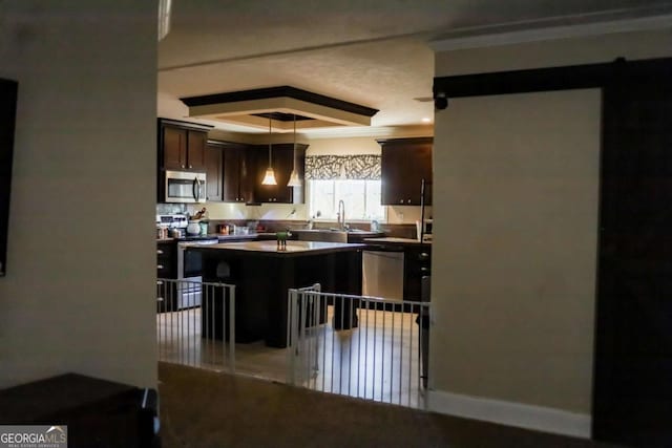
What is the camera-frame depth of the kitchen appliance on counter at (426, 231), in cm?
816.4
